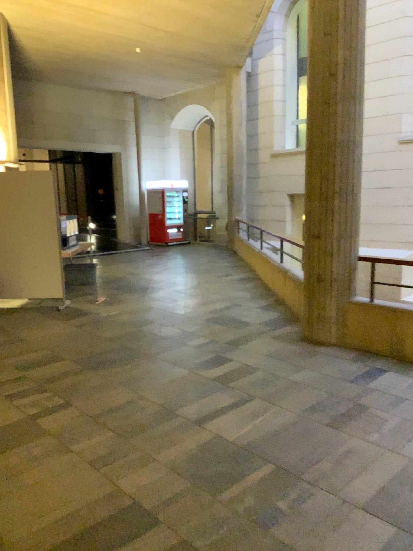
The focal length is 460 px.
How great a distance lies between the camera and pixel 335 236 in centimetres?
454

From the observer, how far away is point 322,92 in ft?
14.2

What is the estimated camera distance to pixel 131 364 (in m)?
4.26

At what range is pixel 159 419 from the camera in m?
3.19

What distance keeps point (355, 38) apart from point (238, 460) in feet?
12.5

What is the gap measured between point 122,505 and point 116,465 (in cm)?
37

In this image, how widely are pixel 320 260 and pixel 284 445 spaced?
7.30 feet

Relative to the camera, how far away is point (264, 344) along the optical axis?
470 centimetres

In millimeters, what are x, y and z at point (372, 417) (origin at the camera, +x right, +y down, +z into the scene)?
(1143, 1016, 3160)

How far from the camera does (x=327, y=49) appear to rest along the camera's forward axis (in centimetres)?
425

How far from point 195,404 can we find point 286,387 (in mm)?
770

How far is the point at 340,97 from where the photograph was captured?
434cm

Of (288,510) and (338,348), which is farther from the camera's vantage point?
(338,348)

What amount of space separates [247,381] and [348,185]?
2103 millimetres

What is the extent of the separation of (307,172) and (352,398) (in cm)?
219

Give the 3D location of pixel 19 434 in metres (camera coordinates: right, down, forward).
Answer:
(-1.24, 1.10, 3.06)

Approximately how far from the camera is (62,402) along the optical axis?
3.50m

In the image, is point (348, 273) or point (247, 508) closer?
point (247, 508)

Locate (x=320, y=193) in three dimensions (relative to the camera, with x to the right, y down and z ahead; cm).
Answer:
(112, -74, 448)

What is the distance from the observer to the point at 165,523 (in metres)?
2.19
